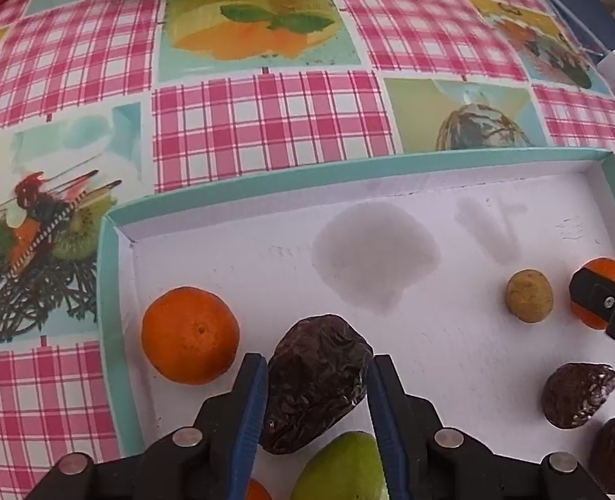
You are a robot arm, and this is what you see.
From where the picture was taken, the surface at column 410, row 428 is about 0.079 metres away.
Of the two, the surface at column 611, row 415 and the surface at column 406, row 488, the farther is the surface at column 611, row 415.
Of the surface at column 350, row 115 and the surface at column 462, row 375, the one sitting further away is the surface at column 350, row 115.
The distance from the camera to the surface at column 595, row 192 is 0.208 metres.
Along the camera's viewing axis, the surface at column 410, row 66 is 0.210 metres out.
